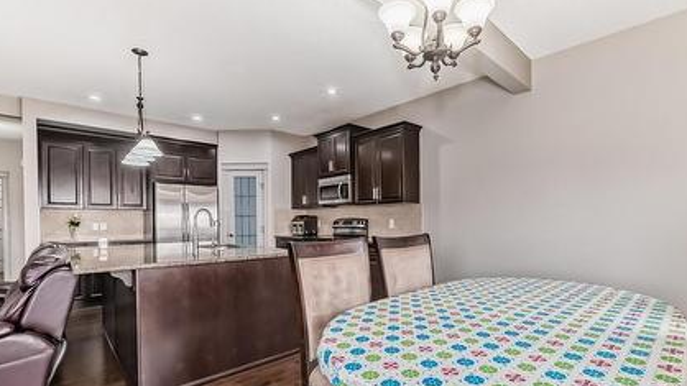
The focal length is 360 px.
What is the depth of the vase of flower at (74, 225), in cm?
464.8
